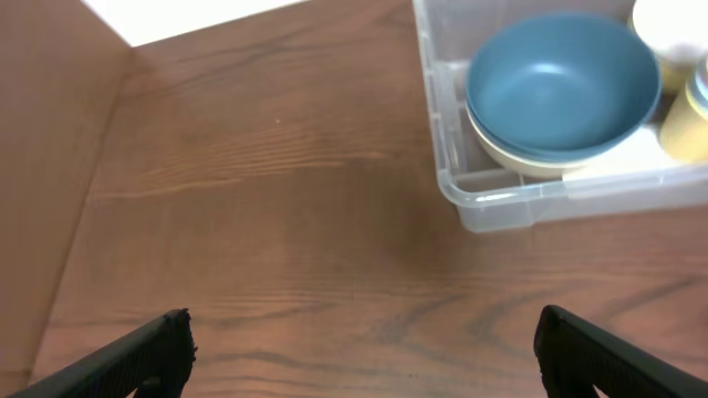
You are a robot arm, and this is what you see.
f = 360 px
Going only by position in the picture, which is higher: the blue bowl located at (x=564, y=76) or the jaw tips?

the blue bowl located at (x=564, y=76)

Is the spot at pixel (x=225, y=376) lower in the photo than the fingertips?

yes

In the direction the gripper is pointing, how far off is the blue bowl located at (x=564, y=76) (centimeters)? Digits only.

34.6

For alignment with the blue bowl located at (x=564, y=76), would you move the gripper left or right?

right

